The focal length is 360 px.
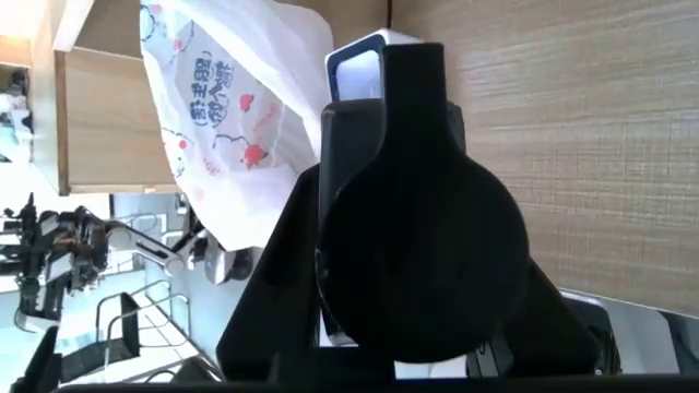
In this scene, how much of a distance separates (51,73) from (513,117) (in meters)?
0.837

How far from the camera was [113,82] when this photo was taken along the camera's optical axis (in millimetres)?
748

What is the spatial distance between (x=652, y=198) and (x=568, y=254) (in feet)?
0.229

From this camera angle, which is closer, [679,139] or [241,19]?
[679,139]

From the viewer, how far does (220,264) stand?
6.503ft

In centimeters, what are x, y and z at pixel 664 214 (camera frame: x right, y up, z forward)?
(21.5, -1.4, 24.3)

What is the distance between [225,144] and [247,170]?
5.5cm

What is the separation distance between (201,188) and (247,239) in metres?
0.102

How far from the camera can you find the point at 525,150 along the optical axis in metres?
0.310

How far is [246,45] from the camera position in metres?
0.406

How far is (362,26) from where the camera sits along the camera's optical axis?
0.454 metres

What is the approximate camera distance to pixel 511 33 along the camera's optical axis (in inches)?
12.45

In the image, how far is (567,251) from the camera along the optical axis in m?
0.288

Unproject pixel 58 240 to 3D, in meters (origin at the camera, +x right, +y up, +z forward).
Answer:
(-1.246, -0.201, 1.529)

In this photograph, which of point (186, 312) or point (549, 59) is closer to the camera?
point (549, 59)

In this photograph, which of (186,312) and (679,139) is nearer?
(679,139)

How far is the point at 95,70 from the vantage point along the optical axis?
72.7cm
